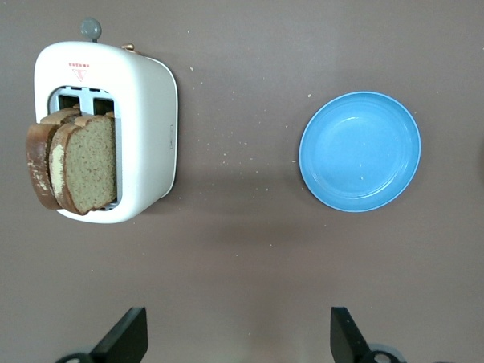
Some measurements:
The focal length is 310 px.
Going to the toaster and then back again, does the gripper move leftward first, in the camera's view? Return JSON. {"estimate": "yes"}
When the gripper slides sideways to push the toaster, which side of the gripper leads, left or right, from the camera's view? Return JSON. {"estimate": "left"}
